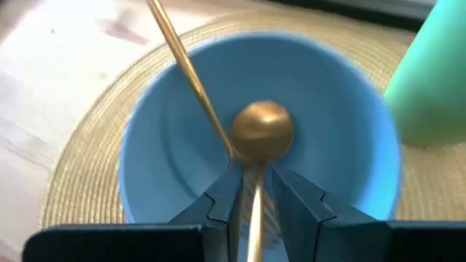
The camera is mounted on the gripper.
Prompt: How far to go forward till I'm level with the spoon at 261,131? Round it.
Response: 6 centimeters ahead.

